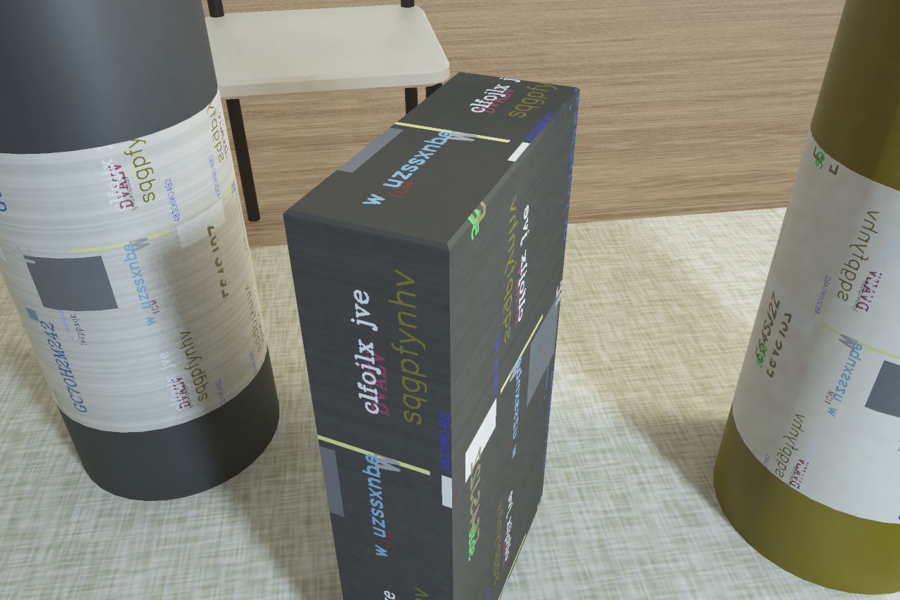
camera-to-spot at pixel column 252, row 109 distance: 232 centimeters
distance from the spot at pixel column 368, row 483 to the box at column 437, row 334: 6 centimeters
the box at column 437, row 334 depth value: 15 centimeters
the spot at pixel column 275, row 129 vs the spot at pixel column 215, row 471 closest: The spot at pixel column 215, row 471
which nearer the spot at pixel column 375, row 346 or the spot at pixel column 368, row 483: The spot at pixel column 375, row 346
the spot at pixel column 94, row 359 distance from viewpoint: 27 centimeters
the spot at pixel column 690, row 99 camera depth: 236 centimeters
